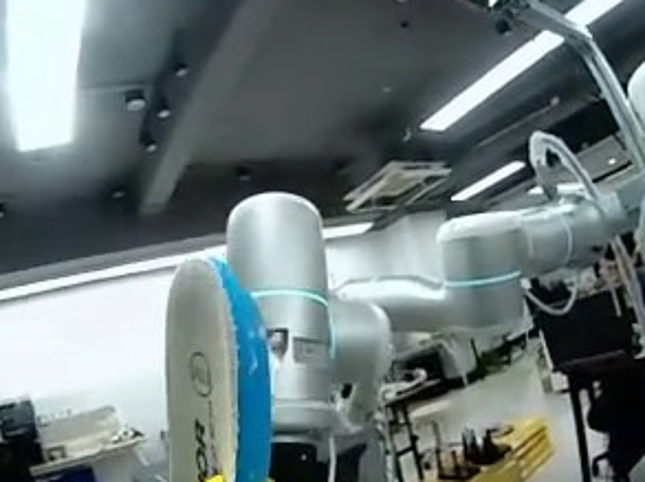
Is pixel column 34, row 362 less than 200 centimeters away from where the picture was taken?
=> No.
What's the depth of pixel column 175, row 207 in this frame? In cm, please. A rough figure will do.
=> Roughly 486 centimeters.
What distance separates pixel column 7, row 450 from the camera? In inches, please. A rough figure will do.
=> Roughly 101 inches.
